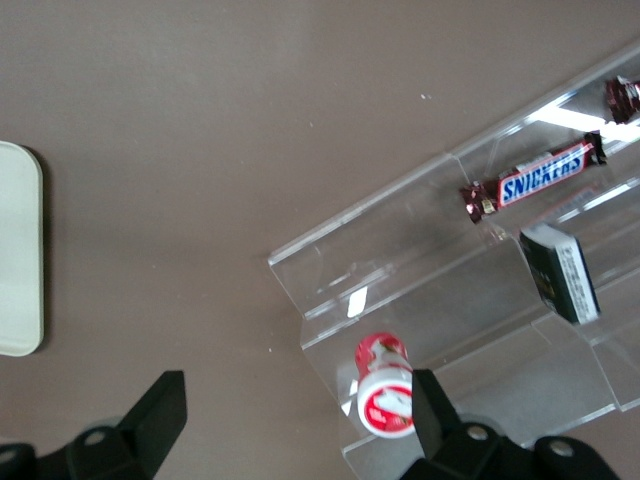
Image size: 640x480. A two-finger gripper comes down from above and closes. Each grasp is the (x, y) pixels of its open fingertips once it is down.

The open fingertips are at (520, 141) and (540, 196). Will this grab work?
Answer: Yes

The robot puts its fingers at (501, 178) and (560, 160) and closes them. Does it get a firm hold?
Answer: No

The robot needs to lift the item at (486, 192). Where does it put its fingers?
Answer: [[519, 146], [539, 193]]

